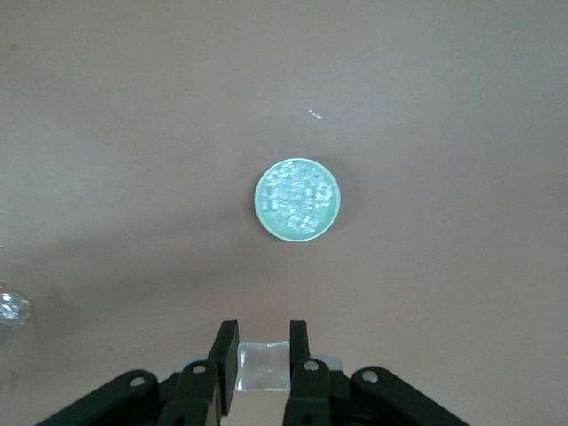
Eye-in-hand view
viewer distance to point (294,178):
56.3 centimetres
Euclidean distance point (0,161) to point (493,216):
87.1 centimetres
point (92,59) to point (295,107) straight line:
34.7 centimetres
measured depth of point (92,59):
56.5 centimetres
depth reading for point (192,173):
59.4 centimetres
